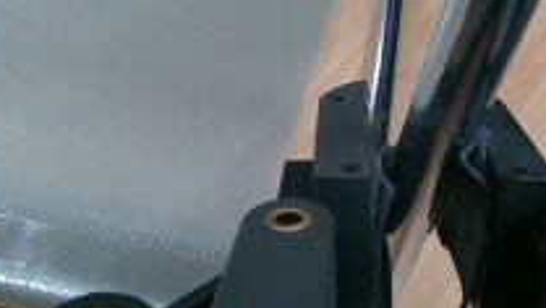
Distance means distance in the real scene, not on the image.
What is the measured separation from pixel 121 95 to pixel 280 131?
0.170 ft

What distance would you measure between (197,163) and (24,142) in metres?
0.048

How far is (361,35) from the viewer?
22.9cm

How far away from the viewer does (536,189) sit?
0.236 ft

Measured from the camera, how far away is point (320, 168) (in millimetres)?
82

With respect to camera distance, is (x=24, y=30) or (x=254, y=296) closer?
(x=254, y=296)

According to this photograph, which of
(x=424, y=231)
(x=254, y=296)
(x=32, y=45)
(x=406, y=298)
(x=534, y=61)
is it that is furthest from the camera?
(x=534, y=61)

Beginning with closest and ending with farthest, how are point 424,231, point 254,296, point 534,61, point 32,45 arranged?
point 254,296 < point 424,231 < point 32,45 < point 534,61

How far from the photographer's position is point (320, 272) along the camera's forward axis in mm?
65

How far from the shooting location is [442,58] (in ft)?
0.253

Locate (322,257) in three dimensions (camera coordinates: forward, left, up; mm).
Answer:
(67, -6, -12)

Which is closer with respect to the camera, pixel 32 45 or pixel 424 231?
pixel 424 231

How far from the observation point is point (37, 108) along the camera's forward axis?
180mm

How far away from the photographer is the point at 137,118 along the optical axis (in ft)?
0.595

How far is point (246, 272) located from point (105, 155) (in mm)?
114

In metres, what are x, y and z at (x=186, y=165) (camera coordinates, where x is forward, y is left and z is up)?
(0.170, 0.024, -0.003)

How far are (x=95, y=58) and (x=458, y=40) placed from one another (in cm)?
15.1

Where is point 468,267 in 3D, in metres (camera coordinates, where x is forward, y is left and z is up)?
(0.081, -0.029, -0.017)

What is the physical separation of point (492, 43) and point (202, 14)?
0.551ft

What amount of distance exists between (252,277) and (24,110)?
0.447ft

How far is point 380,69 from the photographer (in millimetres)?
213

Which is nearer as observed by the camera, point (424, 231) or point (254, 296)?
point (254, 296)

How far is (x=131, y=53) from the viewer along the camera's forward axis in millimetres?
203
